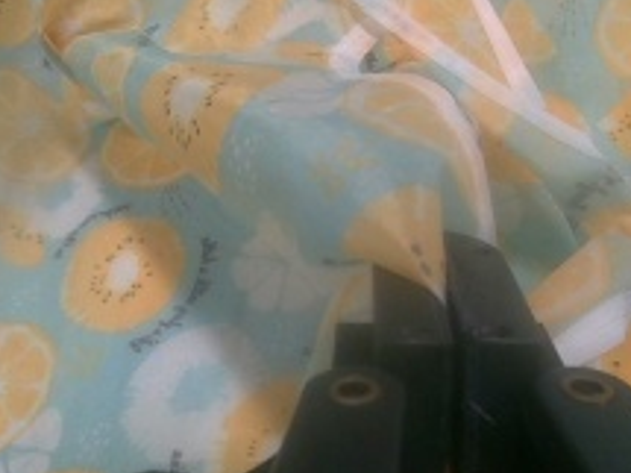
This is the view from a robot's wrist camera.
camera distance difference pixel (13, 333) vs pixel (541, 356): 14 cm
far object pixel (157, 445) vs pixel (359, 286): pixel (157, 445)
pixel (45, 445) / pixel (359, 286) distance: 13 cm
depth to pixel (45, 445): 20 cm
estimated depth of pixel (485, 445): 8 cm
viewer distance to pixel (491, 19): 20 cm
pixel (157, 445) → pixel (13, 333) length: 7 cm
